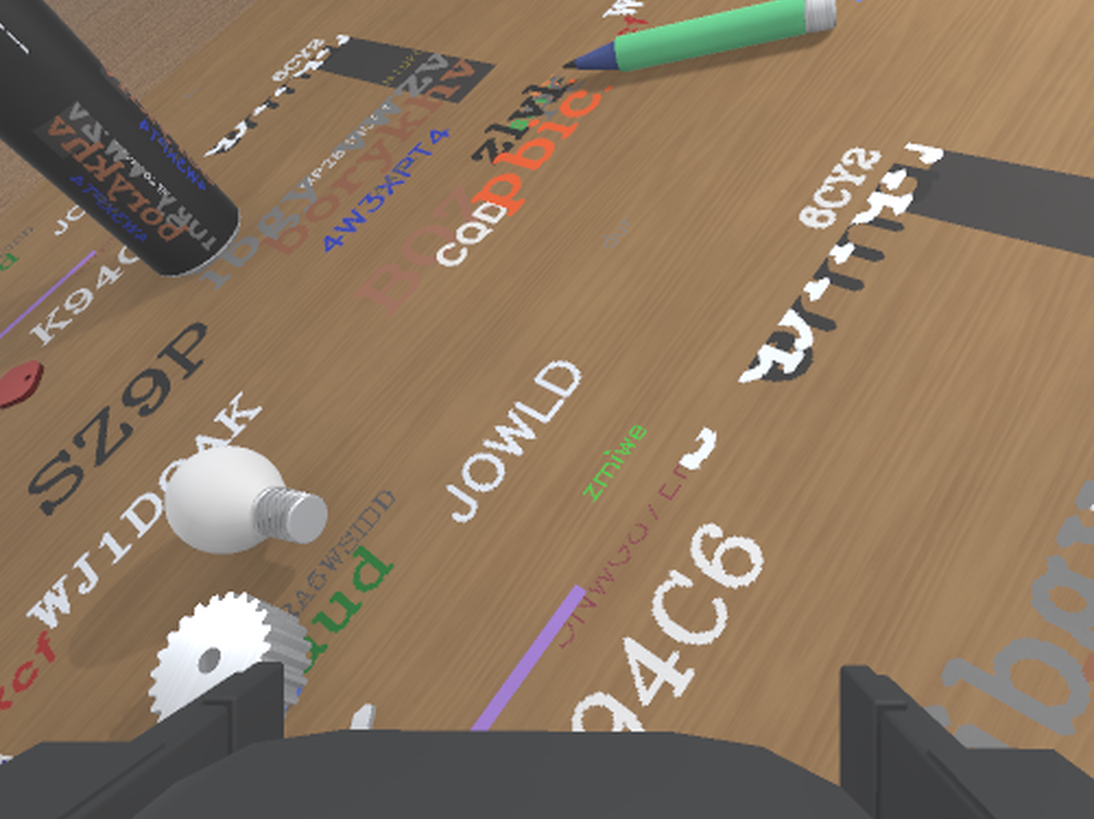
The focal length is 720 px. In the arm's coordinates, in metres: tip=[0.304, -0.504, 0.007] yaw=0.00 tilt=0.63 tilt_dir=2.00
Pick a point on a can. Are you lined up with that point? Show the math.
Can: pixel (101, 140)
Spot straight below the gripper: (636, 764)
Gap right in the image ≈ -0.214 m
Gap up in the image ≈ 0.240 m
Image right, in the arm's axes = (cos(yaw), sin(yaw)) = (cos(0.00), sin(0.00)) = (1.000, 0.000)
Image up, in the arm's axes = (-sin(yaw), cos(yaw)) = (0.000, 1.000)
Move = gap right · image right + gap up · image up = -0.214 · (1.000, 0.000) + 0.240 · (0.000, 1.000) = (-0.214, 0.240) m
New position = tip + move = (0.304, -0.504) + (-0.214, 0.240) = (0.090, -0.264) m
Length of the move = √((-0.214)² + 0.240²) = 0.322 m
Lined up (within 0.02 m)? 0.322 ≥ 0.02, so no
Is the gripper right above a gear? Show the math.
Gear: pixel (228, 649)
Spot straight below the gripper: (636, 764)
Gap right in the image ≈ -0.121 m
Gap up in the image ≈ 0.032 m
Image right, in the arm's axes = (cos(yaw), sin(yaw)) = (cos(0.00), sin(0.00)) = (1.000, 0.000)
Image up, in the arm's axes = (-sin(yaw), cos(yaw)) = (0.000, 1.000)
Move = gap right · image right + gap up · image up = -0.121 · (1.000, 0.000) + 0.032 · (0.000, 1.000) = (-0.121, 0.032) m
New position = tip + move = (0.304, -0.504) + (-0.121, 0.032) = (0.183, -0.472) m
Length of the move = √((-0.121)² + 0.032²) = 0.125 m
Lined up (within 0.02 m)? 0.125 ≥ 0.02, so no
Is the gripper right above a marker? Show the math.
Marker: pixel (715, 33)
Spot straight below the gripper: (636, 764)
Gap right in the image ≈ 0.043 m
Gap up in the image ≈ 0.294 m
Image right, in the arm's axes = (cos(yaw), sin(yaw)) = (cos(0.00), sin(0.00)) = (1.000, 0.000)
Image up, in the arm's axes = (-sin(yaw), cos(yaw)) = (0.000, 1.000)
Move = gap right · image right + gap up · image up = 0.043 · (1.000, 0.000) + 0.294 · (0.000, 1.000) = (0.043, 0.294) m
New position = tip + move = (0.304, -0.504) + (0.043, 0.294) = (0.347, -0.210) m
Length of the move = √(0.043² + 0.294²) = 0.297 m
Lined up (within 0.02 m)? 0.297 ≥ 0.02, so no
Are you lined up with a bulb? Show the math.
Bulb: pixel (239, 503)
Spot straight below the gripper: (636, 764)
Gap right in the image ≈ -0.125 m
Gap up in the image ≈ 0.077 m
Image right, in the arm's axes = (cos(yaw), sin(yaw)) = (cos(0.00), sin(0.00)) = (1.000, 0.000)
Image up, in the arm's axes = (-sin(yaw), cos(yaw)) = (0.000, 1.000)
Move = gap right · image right + gap up · image up = -0.125 · (1.000, 0.000) + 0.077 · (0.000, 1.000) = (-0.125, 0.077) m
New position = tip + move = (0.304, -0.504) + (-0.125, 0.077) = (0.179, -0.427) m
Length of the move = √((-0.125)² + 0.077²) = 0.147 m
Lined up (within 0.02 m)? 0.147 ≥ 0.02, so no
